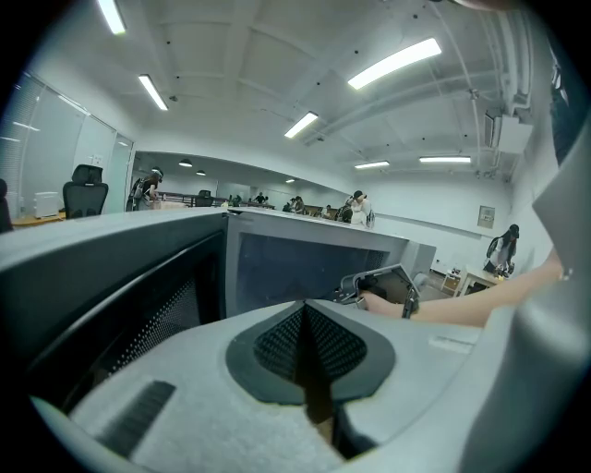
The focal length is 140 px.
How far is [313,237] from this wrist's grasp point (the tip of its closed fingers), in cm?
10.6

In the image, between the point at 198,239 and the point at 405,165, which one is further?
the point at 405,165

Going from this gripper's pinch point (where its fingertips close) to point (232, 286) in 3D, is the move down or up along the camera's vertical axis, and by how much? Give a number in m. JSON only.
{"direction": "down", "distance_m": 0.028}

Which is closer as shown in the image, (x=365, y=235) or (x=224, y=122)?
(x=365, y=235)

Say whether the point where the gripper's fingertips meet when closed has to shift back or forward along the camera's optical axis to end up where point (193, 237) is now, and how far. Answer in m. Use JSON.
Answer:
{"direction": "back", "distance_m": 0.021}

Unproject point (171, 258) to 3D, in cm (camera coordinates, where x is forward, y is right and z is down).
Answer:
(6.4, -7.5, 1.4)

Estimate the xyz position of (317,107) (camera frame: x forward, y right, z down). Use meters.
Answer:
(2.673, 0.426, -3.043)

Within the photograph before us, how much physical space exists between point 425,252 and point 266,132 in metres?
4.687

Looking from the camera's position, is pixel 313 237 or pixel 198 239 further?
pixel 313 237

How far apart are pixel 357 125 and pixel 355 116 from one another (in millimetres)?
336

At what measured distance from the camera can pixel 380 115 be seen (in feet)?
7.548

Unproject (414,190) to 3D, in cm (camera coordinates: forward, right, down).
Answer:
(372.5, 375.9, -141.6)

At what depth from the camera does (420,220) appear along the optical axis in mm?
3589

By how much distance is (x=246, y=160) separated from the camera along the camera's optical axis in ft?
12.040

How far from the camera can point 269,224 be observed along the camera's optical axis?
0.189m

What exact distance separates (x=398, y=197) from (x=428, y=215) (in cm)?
117.5

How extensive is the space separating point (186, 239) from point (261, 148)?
4.568 m

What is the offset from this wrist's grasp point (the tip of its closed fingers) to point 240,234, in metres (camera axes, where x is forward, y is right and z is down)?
(0.076, -0.090, -0.053)

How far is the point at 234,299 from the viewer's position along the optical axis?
0.200 meters

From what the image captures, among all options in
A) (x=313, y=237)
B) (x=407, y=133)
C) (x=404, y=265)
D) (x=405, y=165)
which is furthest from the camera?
(x=405, y=165)

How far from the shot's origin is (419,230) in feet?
11.862

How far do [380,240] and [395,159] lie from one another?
17.021 feet

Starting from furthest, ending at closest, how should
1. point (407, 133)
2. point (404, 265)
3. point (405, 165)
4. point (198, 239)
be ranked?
1. point (405, 165)
2. point (407, 133)
3. point (404, 265)
4. point (198, 239)

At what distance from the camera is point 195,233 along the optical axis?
0.297 feet

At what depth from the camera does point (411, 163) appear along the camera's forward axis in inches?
140.80

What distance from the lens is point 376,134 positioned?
116.93 inches

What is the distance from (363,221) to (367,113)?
8.054 feet
